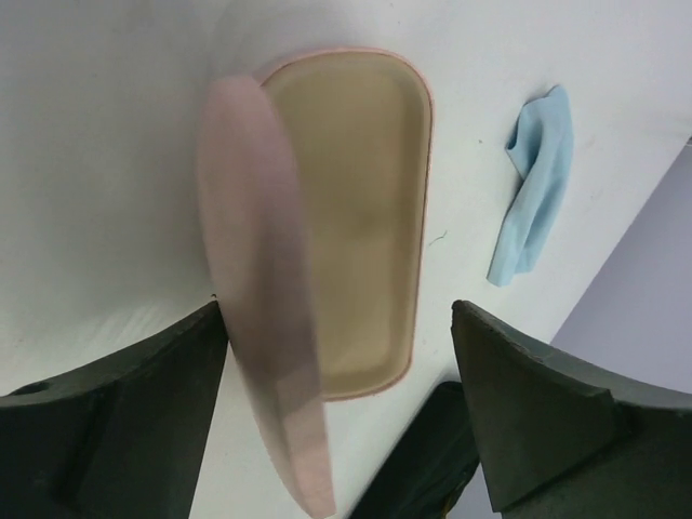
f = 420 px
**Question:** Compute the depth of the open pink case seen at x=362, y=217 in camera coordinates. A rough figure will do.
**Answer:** 7 in

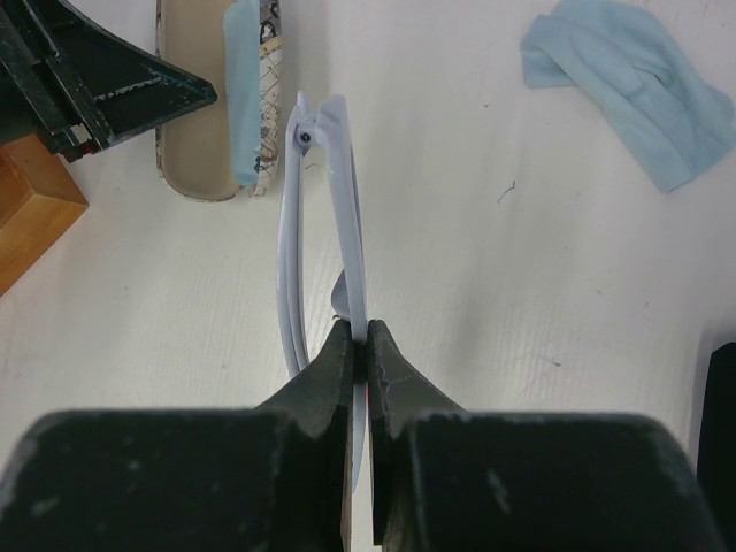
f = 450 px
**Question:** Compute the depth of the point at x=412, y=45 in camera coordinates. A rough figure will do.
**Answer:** 12 in

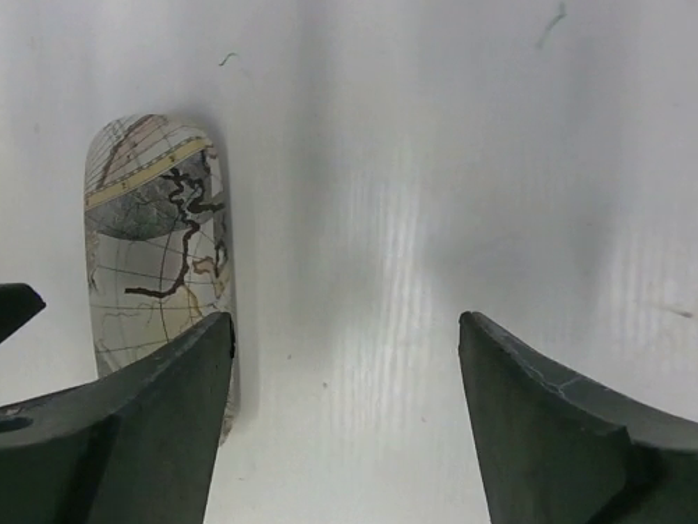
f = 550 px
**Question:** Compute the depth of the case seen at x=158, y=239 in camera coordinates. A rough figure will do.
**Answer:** 9 in

